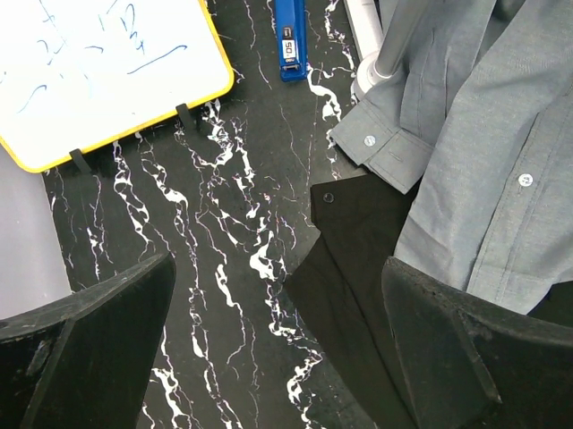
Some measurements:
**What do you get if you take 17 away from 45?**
Taking 17 away from 45 leaves 28.

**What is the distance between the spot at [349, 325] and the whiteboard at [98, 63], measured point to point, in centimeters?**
40.7 cm.

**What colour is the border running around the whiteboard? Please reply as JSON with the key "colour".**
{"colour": "yellow"}

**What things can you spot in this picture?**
I can see a whiteboard with marker scribbles, some button-up clothing, a small blue object, a pale stand with a tube, a marbled surface and the gripper's fingers.

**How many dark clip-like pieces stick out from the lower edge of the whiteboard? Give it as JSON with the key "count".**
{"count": 2}

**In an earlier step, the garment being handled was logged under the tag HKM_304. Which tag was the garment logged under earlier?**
HKM_304

